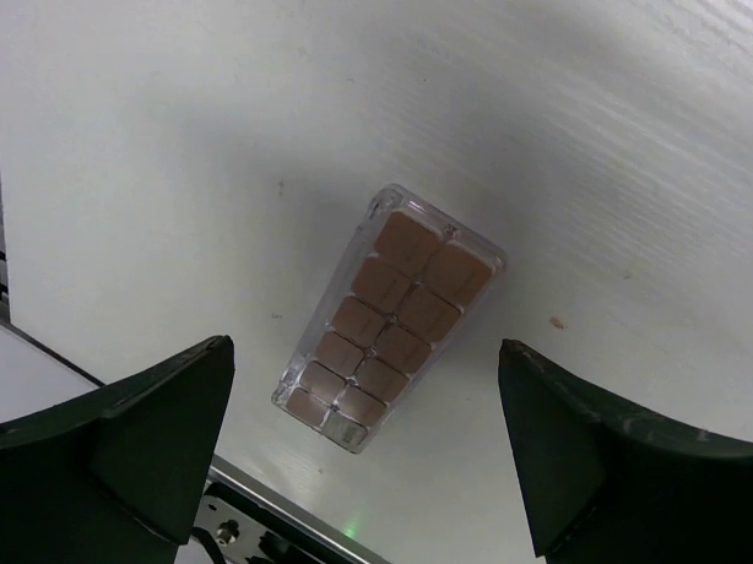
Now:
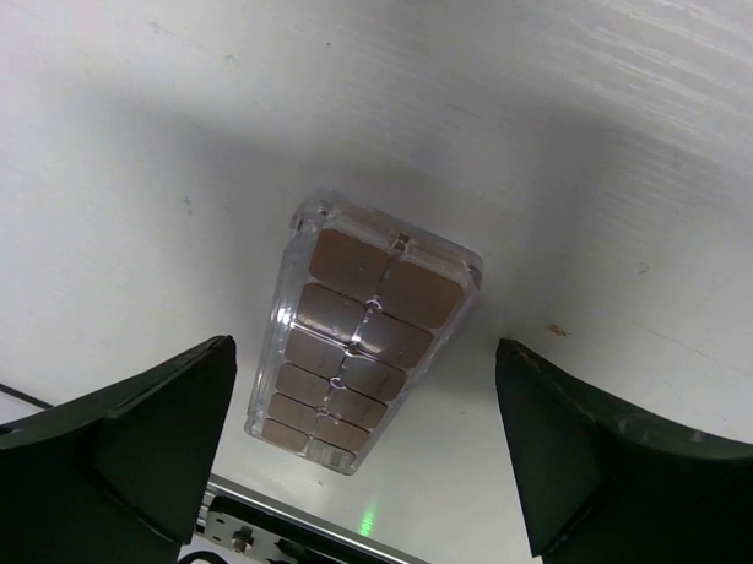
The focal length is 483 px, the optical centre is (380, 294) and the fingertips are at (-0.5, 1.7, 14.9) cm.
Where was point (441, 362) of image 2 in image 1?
[459, 343]
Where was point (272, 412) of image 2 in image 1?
[303, 381]
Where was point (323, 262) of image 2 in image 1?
[386, 241]
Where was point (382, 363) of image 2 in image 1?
[413, 336]
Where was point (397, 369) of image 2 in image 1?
[425, 343]
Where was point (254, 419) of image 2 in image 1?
[283, 389]
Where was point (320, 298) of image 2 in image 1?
[376, 272]
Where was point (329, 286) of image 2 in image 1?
[386, 261]
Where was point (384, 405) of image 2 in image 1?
[406, 378]
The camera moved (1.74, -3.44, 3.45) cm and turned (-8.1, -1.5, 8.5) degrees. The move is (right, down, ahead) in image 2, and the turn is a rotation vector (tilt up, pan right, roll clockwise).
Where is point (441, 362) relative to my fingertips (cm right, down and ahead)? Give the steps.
In image 1: (459, 343)
Lens distortion: small
Without the rotation = (459, 343) rotated by (8.1, 1.5, -8.5) degrees = (473, 262)
Shift in y = 262 - 362 = -100 px
Pixels from centre = 262 - 294 = -32 px
Depth = (focal length × move down - pixels from centre × move ahead) / shift = (483 × (-3.44) - (-32) × 3.45) / (-100) = (-1661.52 - (-110.4)) / (-100) = -1551.12 / (-100) = 15.5 cm
Right of the camera = (x - centre x) × depth / focal length = (441 - 380) × 15.5 / 483 = 2.0 cm
Down from the camera = (y - centre y) × depth / focal length = (362 - 294) × 15.5 / 483 = 2.2 cm
Offset = (right, down, depth) - fingertips = (2.0, 2.2, 15.5) - (-0.5, 1.7, 14.9) = (2.5, 0.5, 0.6) cm
Would the fingertips close on that exact spot? maybe
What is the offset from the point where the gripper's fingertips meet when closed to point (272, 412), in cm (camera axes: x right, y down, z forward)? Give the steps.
In image 1: (303, 381)
Lens distortion: small
Without the rotation = (303, 381) rotated by (8.1, 1.5, -8.5) degrees = (325, 321)
Shift in y = 321 - 412 = -91 px
Pixels from centre = 321 - 294 = 27 px
Depth = (focal length × move down - pixels from centre × move ahead) / shift = (483 × (-3.44) - 27 × 3.45) / (-91) = (-1661.52 - 93.15) / (-91) = -1754.67 / (-91) = 19.3 cm
Right of the camera = (x - centre x) × depth / focal length = (272 - 380) × 19.3 / 483 = -4.3 cm
Down from the camera = (y - centre y) × depth / focal length = (412 - 294) × 19.3 / 483 = 4.7 cm
Offset = (right, down, depth) - fingertips = (-4.3, 4.7, 19.3) - (-0.5, 1.7, 14.9) = (-3.8, 3.0, 4.4) cm
Would the fingertips close on that exact spot? no
